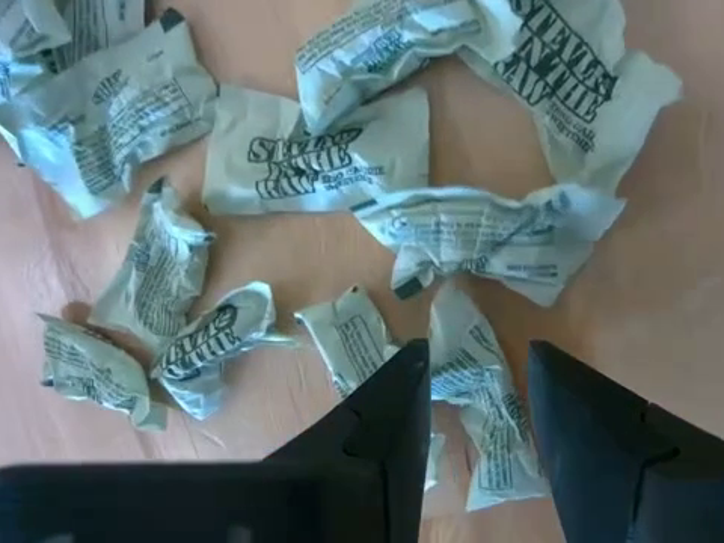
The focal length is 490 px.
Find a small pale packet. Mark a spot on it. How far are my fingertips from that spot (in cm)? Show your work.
Where the fingertips would meet: at (481, 361), depth ≈ 11.0 cm
Small pale packet: at (151, 293), depth ≈ 13.8 cm
Forward = object depth - fingertip depth = 13.8 - 11.0 = 2.8 cm
Right of the fingertips ≈ -9.1 cm
Down from the fingertips ≈ -1.4 cm
Total distance = √(forward² + right² + down²) = √(2.8² + (-9.1)² + (-1.4)²) = 9.6 cm
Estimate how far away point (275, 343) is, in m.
0.136
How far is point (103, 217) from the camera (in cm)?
14.3
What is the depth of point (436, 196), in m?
0.105
